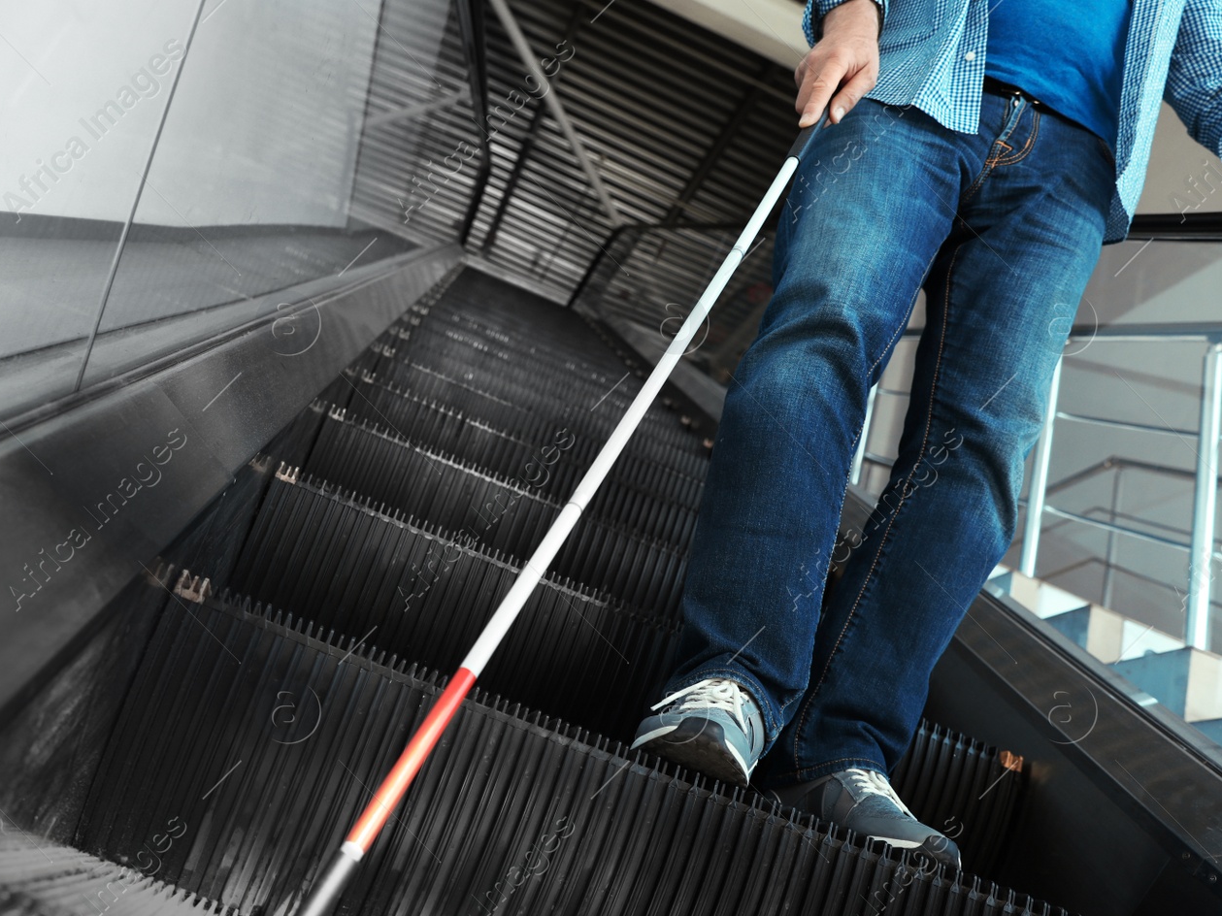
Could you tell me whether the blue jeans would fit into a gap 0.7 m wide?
yes
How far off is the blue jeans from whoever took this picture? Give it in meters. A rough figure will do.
2.3 m
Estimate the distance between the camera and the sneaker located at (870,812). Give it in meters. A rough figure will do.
2.0 m
